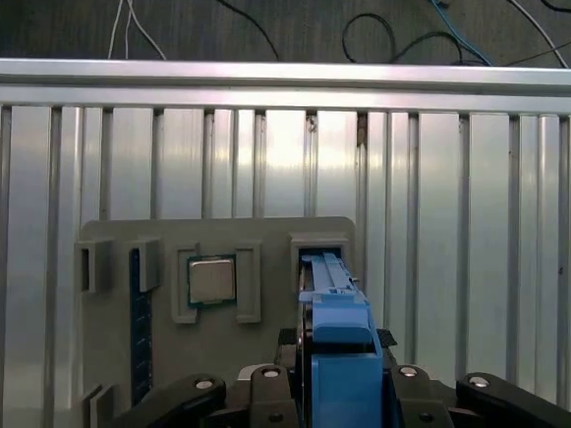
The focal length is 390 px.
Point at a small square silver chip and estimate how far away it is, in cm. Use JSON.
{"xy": [210, 282], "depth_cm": 28.3}
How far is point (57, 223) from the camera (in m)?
0.304
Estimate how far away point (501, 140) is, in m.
0.305
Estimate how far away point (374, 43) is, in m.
1.146
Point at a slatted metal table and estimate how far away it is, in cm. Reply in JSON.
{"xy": [487, 252], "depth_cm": 30.3}
